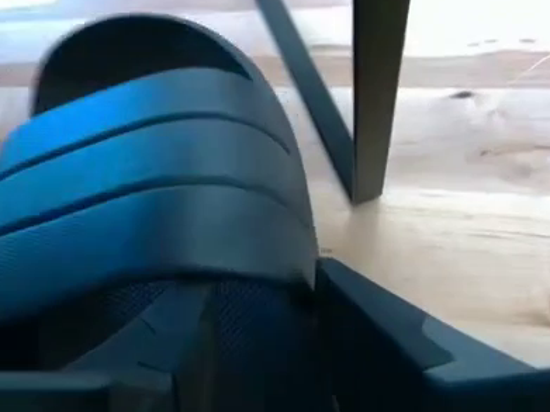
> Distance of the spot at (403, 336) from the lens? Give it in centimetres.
About 7.0 centimetres from the camera.
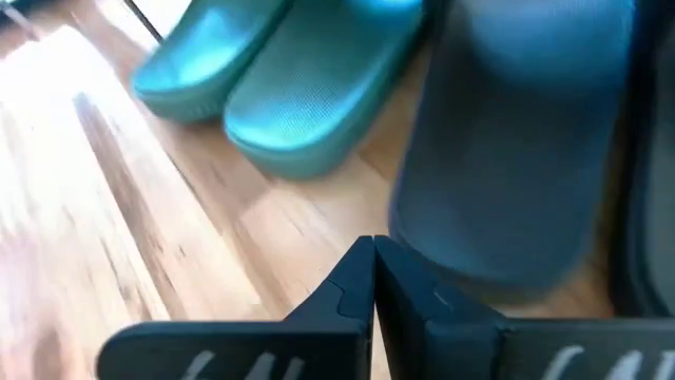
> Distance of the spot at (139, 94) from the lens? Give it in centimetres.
About 22.1 centimetres from the camera.
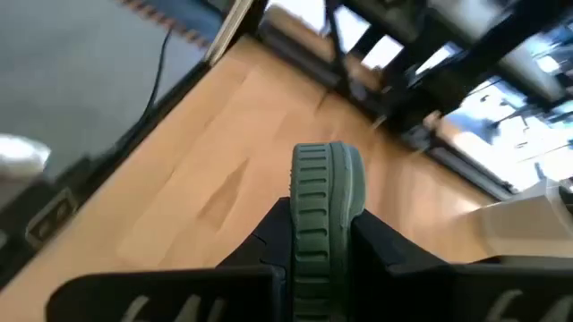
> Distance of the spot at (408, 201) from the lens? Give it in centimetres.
About 52.4 centimetres from the camera.
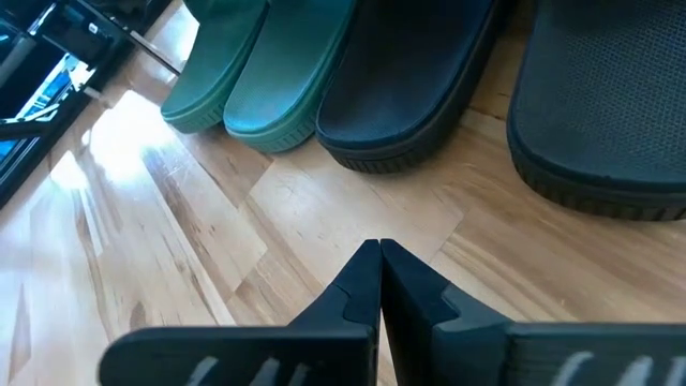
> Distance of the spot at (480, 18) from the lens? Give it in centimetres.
About 17.3 centimetres from the camera.
